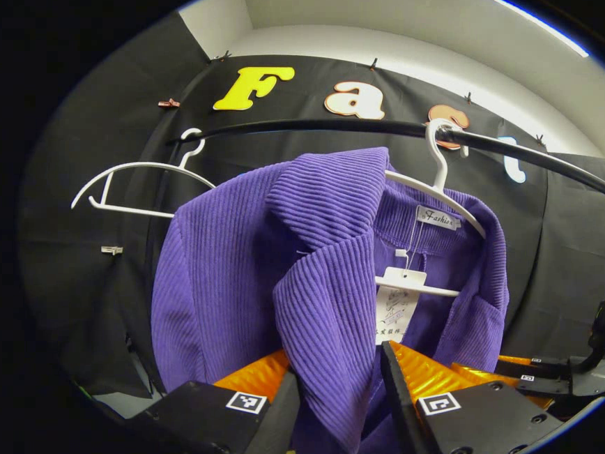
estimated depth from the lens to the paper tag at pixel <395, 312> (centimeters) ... 18.3
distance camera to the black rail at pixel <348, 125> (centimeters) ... 21.6
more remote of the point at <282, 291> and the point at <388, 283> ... point at <388, 283>
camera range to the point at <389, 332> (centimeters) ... 18.3
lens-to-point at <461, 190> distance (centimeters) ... 62.9
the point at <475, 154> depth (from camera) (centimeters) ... 63.6
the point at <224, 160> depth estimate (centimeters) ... 74.6
